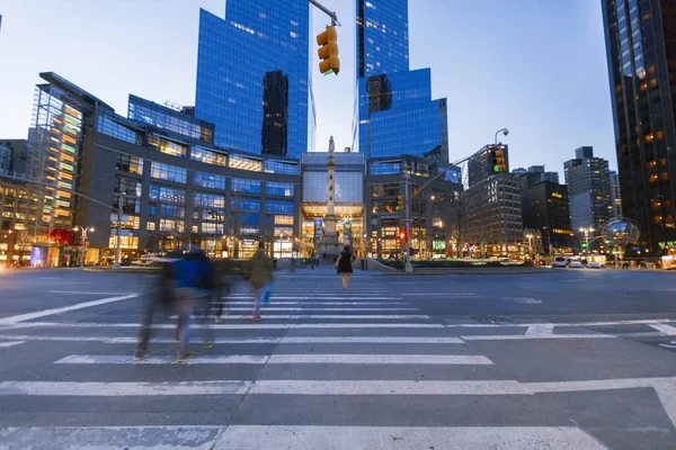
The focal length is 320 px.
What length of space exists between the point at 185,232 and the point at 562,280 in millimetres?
44116

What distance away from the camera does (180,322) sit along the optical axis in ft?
16.4

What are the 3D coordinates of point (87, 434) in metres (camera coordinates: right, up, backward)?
(-2.21, -1.85, -2.82)

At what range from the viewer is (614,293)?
1357 centimetres

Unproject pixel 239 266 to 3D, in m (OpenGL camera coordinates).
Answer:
(-4.48, -1.87, -14.55)

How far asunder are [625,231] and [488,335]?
44.4m

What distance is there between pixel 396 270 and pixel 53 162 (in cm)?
7436

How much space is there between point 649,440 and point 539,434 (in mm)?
867

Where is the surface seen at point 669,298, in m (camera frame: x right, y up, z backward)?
(12.18, -2.71, -11.74)

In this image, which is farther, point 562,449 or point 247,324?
point 247,324

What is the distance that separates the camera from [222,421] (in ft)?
9.94

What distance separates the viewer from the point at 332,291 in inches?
551

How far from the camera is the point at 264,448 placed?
257cm

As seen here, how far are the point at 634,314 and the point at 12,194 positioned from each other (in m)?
104

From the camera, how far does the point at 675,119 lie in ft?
230

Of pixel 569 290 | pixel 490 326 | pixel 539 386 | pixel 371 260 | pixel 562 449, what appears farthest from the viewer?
pixel 371 260

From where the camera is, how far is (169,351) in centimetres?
540

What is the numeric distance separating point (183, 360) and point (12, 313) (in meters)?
7.66

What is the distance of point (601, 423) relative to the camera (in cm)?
299

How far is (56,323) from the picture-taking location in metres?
7.59

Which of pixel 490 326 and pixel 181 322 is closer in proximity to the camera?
pixel 181 322

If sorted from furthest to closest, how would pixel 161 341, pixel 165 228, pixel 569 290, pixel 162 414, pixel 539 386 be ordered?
pixel 165 228 > pixel 569 290 > pixel 161 341 > pixel 539 386 > pixel 162 414

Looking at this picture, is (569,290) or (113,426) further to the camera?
(569,290)
